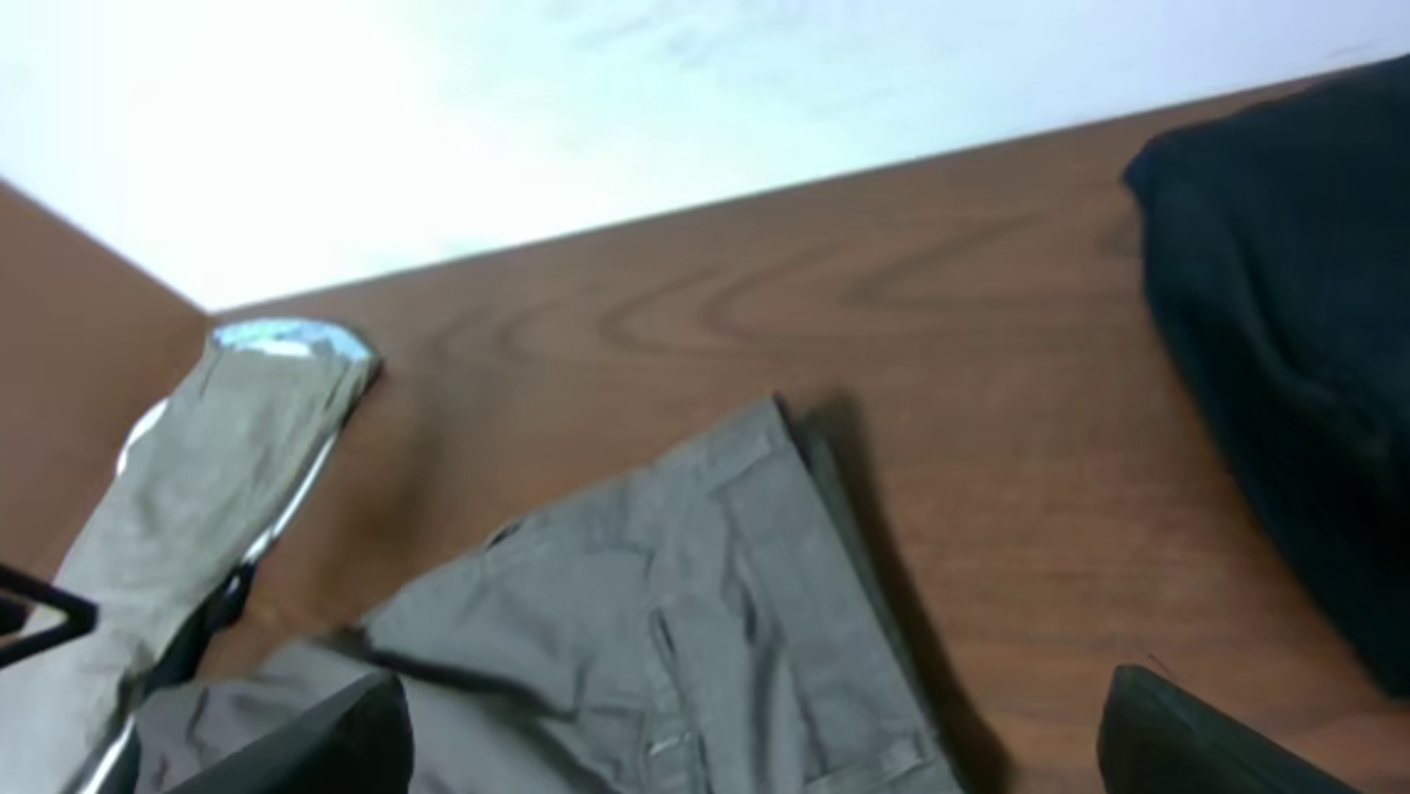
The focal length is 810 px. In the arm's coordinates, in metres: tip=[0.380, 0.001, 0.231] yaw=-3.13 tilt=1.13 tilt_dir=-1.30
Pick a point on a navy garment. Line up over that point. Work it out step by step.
Navy garment: at (1346, 206)
Going straight down, the gripper lands: below the image
Gap right in the image: about 0.145 m
Gap up in the image: about 0.207 m
Image right, in the arm's axes = (cos(yaw), sin(yaw)) = (cos(-3.13), sin(-3.13)) = (-1.000, -0.012)
Image up, in the arm's axes = (-sin(yaw), cos(yaw)) = (0.012, -1.000)
Move = gap right * image right + gap up * image up = 0.145 * (-1.000, -0.012) + 0.207 * (0.012, -1.000) = (-0.143, -0.209) m
Goal = tip + move = (0.380, 0.001) + (-0.143, -0.209) = (0.237, -0.208) m
Length of the move = sqrt((-0.143)^2 + (-0.209)^2) = 0.253 m
Lined up before the move (within 0.02 m)? 0.253 >= 0.02, so no
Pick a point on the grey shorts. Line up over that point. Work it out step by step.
Grey shorts: at (676, 740)
Going straight down, the gripper lands: below the image
Gap right in the image: about -0.158 m
Gap up in the image: about 0.076 m
Image right, in the arm's axes = (cos(yaw), sin(yaw)) = (cos(-3.13), sin(-3.13)) = (-1.000, -0.012)
Image up, in the arm's axes = (-sin(yaw), cos(yaw)) = (0.012, -1.000)
Move = gap right * image right + gap up * image up = -0.158 * (-1.000, -0.012) + 0.076 * (0.012, -1.000) = (0.159, -0.074) m
Goal = tip + move = (0.380, 0.001) + (0.159, -0.074) = (0.539, -0.073) m
Length of the move = sqrt(0.159^2 + (-0.074)^2) = 0.175 m
Lined up before the move (within 0.02 m)? 0.175 >= 0.02, so no
